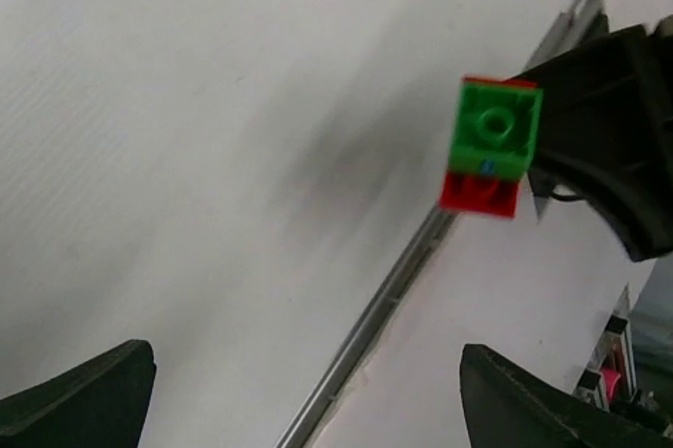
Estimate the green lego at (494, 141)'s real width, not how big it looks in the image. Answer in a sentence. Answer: The breadth of the green lego at (494, 141) is about 1.3 in.
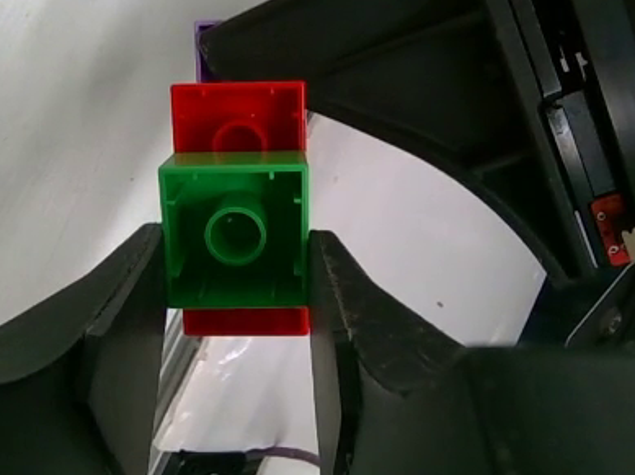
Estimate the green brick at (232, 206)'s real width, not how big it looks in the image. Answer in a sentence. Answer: The breadth of the green brick at (232, 206) is about 1.2 in.
